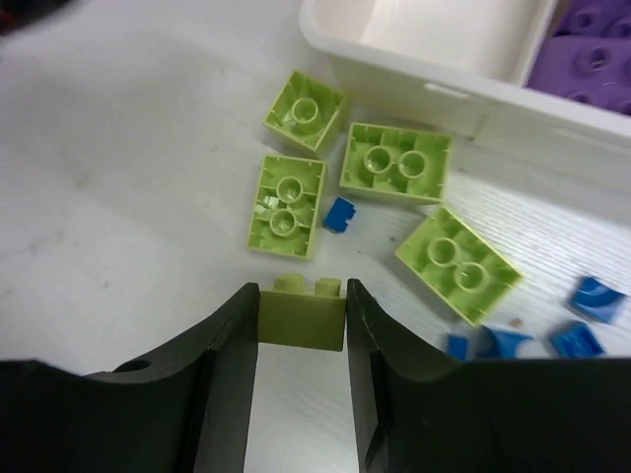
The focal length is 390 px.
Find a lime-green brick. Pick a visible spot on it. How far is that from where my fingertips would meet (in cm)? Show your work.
Where the fingertips would meet: at (303, 289), depth ≈ 14.9 cm
Lime-green brick: at (446, 253), depth ≈ 17.3 cm
Ahead = object depth − fingertip depth = 17.3 − 14.9 = 2.4 cm
Right of the fingertips ≈ 6.2 cm
Down from the fingertips ≈ -1.3 cm
Straight-line distance = √(ahead² + right² + down²) = √(2.4² + 6.2² + (-1.3)²) = 6.8 cm
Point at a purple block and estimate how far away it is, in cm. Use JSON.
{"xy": [584, 69], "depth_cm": 14.1}
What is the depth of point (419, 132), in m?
0.177
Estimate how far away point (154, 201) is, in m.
0.220
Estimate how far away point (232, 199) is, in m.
0.213
